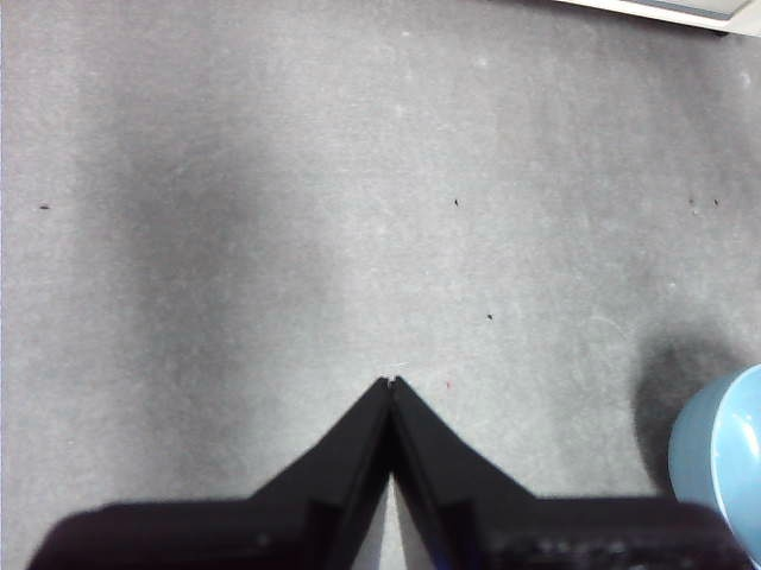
the bowl @ <704, 448> horizontal side vs hand: Right
fingertip approach offset of the bowl @ <704, 448>: 0.12 meters
the bowl @ <704, 448> up/down from approach axis (gripper frame): 0.11 meters down
